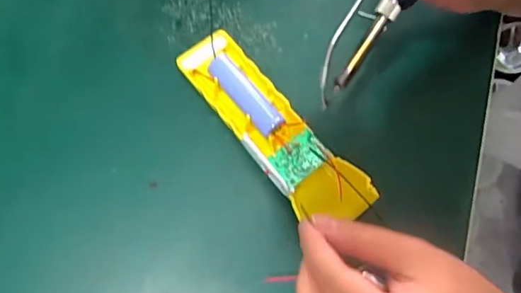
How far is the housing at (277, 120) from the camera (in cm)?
32.6
